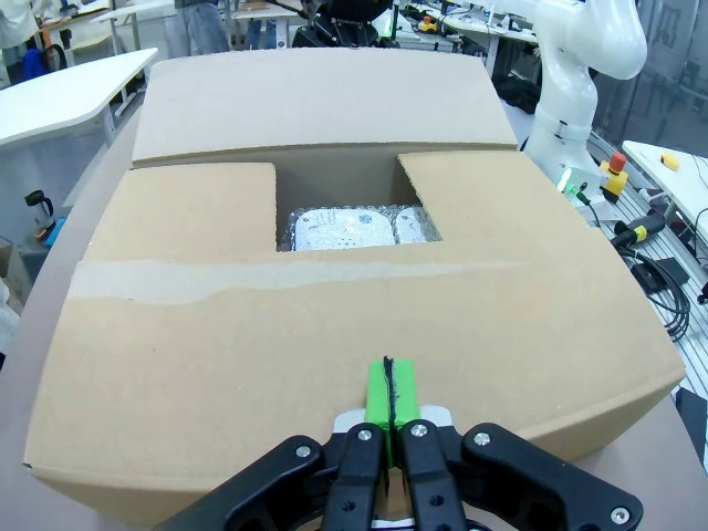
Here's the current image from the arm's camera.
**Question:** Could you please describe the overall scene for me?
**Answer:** A large box sits on a table in what looks like a lab or workshop, with some bubble-wrapped white items visible through its opening. A black gripper with green fingertips reaches in from the bottom of the view. Around it are white tables, cables, another robot arm and people partly visible in the background.

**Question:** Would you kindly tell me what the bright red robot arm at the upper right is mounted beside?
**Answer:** The robot arm at the upper right is actually white rather than red, and it stands beside a yellow and red button unit.

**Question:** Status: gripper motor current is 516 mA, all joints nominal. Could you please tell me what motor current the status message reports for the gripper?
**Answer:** The reported gripper motor current is 516 mA.

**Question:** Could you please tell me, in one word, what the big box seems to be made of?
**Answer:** Cardboard.

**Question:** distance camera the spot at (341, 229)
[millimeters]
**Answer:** 280 mm

